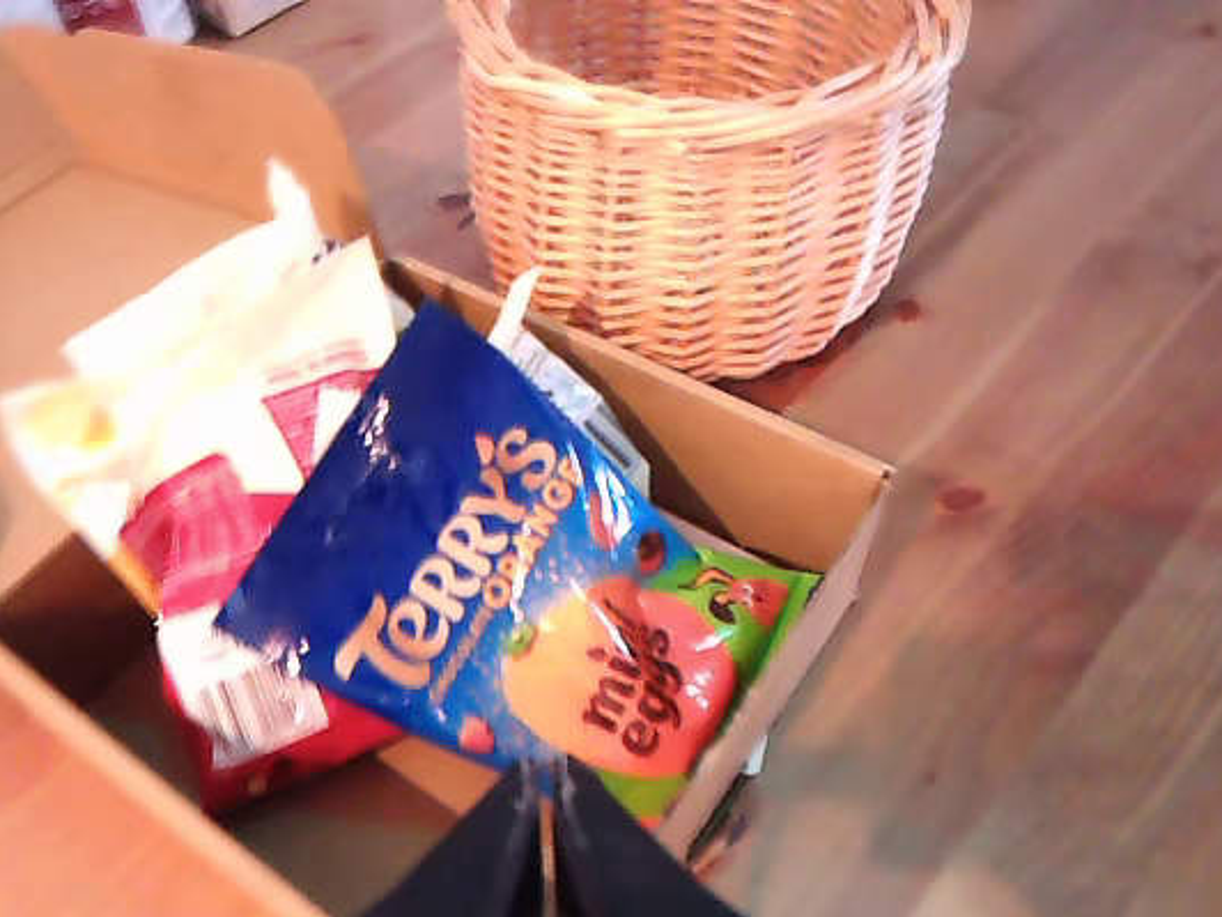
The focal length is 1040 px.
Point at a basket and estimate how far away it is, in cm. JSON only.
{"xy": [710, 166], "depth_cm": 34.1}
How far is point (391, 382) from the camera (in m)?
0.290
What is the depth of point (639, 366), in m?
0.338
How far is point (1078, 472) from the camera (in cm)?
38.3
